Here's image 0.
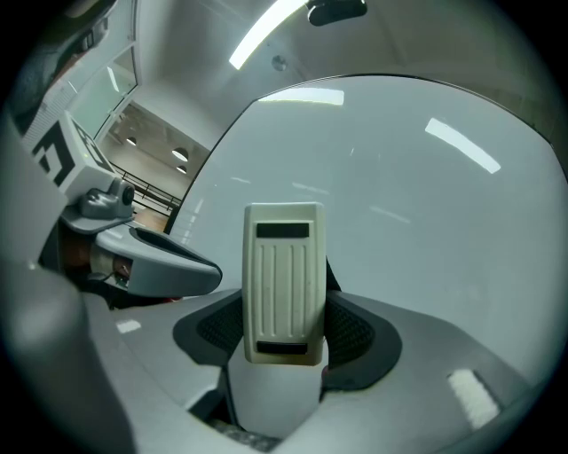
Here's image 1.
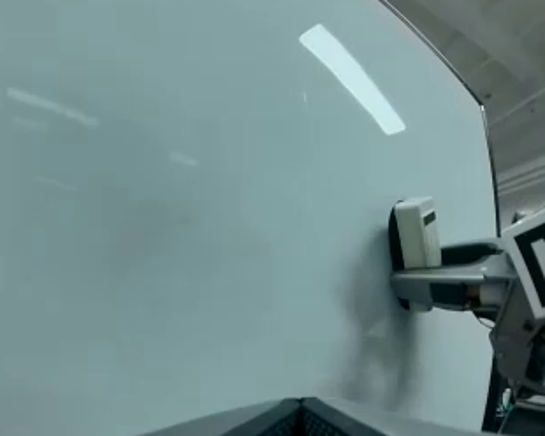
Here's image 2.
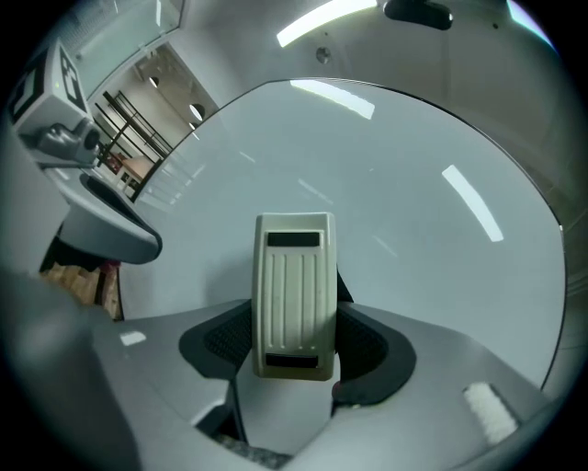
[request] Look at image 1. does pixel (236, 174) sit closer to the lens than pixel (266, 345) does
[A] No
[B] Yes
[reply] [A] No
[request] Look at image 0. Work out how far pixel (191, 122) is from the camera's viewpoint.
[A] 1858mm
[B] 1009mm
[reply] [A] 1858mm
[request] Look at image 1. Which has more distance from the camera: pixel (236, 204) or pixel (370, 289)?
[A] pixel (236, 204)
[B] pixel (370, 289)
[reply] [B] pixel (370, 289)
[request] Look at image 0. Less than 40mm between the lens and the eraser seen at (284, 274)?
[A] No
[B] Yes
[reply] [A] No
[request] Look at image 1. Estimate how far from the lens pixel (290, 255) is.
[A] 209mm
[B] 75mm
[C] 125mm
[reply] [A] 209mm
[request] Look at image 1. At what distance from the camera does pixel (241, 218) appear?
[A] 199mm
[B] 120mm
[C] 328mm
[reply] [A] 199mm
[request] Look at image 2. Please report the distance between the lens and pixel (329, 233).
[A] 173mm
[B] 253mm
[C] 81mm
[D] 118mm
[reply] [C] 81mm
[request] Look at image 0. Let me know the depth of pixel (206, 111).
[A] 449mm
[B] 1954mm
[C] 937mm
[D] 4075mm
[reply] [B] 1954mm
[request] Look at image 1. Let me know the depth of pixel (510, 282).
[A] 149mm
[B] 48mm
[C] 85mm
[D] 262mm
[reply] [A] 149mm
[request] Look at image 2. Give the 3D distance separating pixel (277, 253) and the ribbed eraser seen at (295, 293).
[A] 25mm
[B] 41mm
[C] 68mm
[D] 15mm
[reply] [A] 25mm
